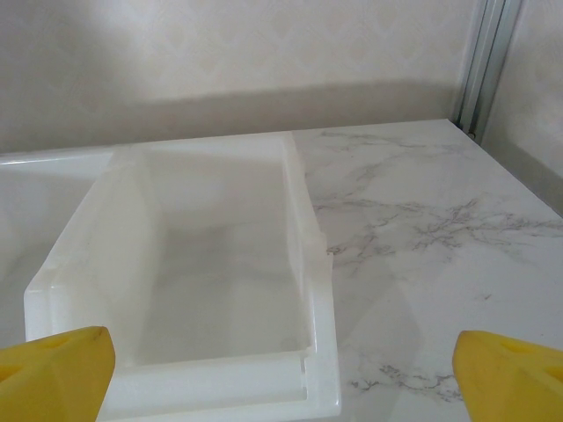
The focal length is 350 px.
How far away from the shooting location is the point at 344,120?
18.99 inches

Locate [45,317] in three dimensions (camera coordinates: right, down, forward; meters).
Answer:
(-0.100, 0.044, 0.146)

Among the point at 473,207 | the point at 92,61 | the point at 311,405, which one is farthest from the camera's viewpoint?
the point at 92,61

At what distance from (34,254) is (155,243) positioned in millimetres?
107

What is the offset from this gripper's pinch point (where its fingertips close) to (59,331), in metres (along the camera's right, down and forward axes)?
(-0.096, 0.015, 0.054)

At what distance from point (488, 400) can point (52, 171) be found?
11.61 inches

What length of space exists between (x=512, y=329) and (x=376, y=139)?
0.884 feet

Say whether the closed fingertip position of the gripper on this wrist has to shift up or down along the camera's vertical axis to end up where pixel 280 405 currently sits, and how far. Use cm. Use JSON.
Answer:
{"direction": "down", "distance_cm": 4.9}

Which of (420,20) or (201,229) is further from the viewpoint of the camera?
(420,20)

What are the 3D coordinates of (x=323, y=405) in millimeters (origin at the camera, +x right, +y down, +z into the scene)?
(19, 85, 152)

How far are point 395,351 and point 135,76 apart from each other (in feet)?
1.381

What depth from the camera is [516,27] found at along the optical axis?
39.1 cm

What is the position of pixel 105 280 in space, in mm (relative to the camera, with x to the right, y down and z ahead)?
(-95, 36, 186)

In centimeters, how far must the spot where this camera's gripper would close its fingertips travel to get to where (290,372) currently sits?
7.0

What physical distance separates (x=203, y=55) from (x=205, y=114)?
0.075 meters

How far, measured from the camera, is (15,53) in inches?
15.83

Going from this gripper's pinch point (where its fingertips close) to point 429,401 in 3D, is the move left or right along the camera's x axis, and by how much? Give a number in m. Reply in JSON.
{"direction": "right", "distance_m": 0.076}

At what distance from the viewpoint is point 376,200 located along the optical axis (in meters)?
0.320

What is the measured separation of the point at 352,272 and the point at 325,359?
105 mm

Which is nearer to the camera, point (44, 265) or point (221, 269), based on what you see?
point (44, 265)

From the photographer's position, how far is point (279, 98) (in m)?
0.460

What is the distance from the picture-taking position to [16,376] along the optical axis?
6.5cm

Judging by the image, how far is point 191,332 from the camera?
215mm

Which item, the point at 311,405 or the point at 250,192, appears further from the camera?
the point at 250,192

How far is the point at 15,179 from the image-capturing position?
0.258 meters

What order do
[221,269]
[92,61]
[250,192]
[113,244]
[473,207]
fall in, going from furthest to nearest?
[92,61] > [473,207] > [250,192] > [221,269] > [113,244]

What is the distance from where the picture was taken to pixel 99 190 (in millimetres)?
211
